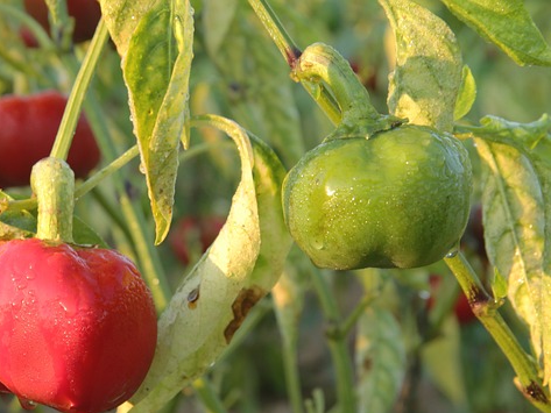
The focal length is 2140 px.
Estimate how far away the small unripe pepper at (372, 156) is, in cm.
59.3
